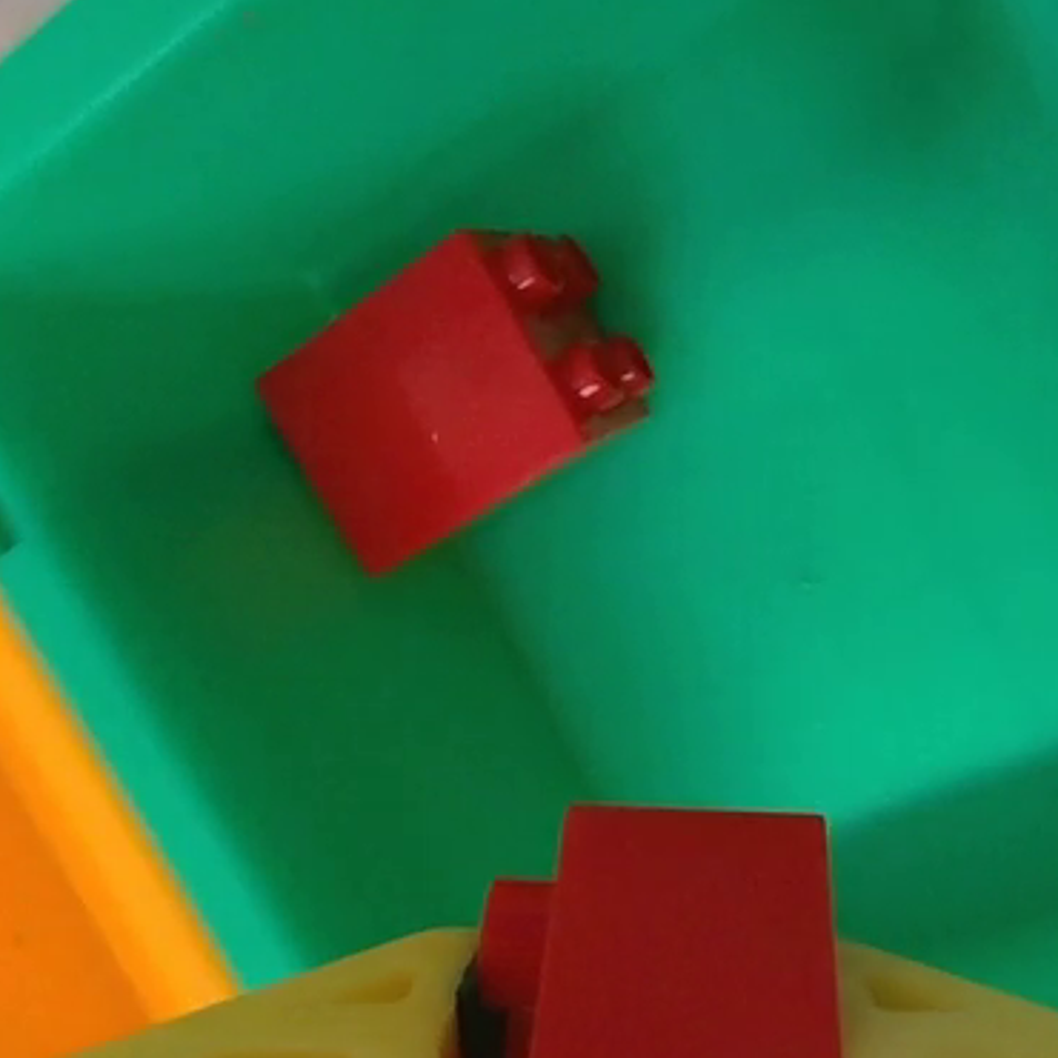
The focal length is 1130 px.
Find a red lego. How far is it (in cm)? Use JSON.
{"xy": [470, 376], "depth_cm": 14.3}
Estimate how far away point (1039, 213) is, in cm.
14.7
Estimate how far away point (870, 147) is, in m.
0.150
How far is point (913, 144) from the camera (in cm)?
14.9
